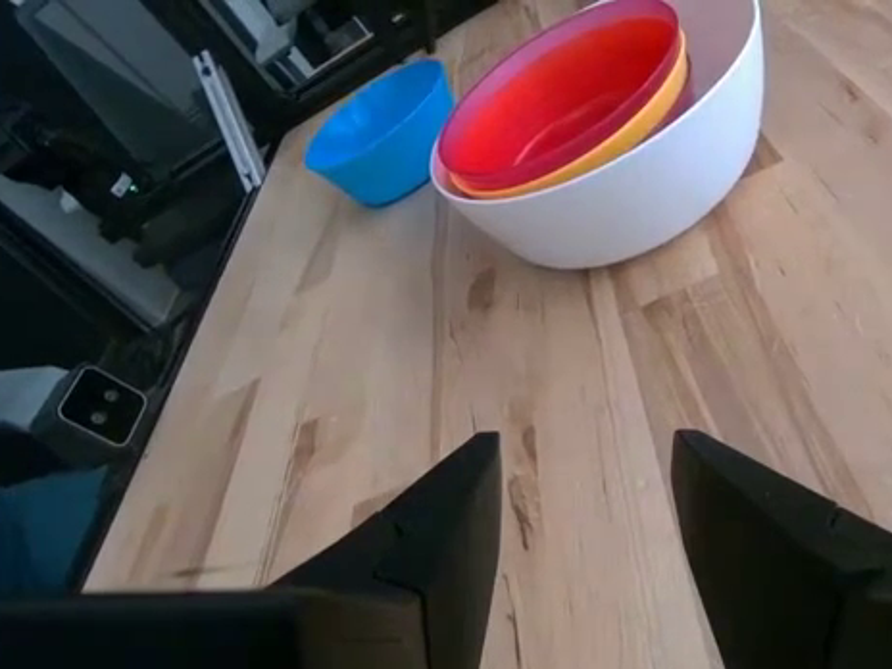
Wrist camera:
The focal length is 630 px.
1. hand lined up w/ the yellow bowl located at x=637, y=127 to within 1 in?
No
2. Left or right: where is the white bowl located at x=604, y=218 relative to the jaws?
Right
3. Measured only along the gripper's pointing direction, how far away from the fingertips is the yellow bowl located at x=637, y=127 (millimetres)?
155 mm
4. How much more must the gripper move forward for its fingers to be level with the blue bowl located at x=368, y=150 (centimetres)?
32.4 cm
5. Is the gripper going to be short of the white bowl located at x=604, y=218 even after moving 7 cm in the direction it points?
Yes
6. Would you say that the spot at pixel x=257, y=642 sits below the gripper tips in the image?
Yes
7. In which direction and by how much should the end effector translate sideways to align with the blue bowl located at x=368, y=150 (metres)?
0.115 m left
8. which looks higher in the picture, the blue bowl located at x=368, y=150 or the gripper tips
The blue bowl located at x=368, y=150
